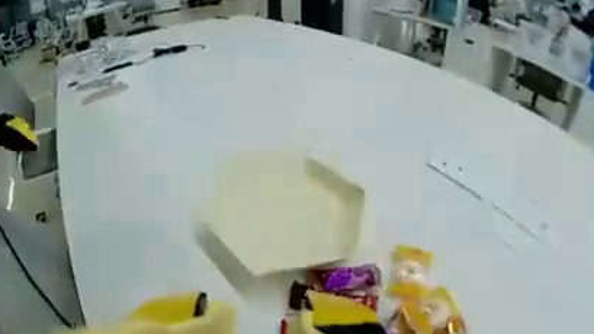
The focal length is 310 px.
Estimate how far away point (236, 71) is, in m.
0.892
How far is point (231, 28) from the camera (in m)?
1.496
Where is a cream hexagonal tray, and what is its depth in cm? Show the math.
Position in the image: (286, 212)
Endpoints: (212, 205), (358, 226)
Apparent span = sqrt((358 - 212)^2 + (226 - 205)^2) = 148 px
Real span: about 19.4 cm
Depth = focal length * real span / apparent span = 310 * 19.4 / 148 = 40.6 cm
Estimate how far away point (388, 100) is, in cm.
70.2
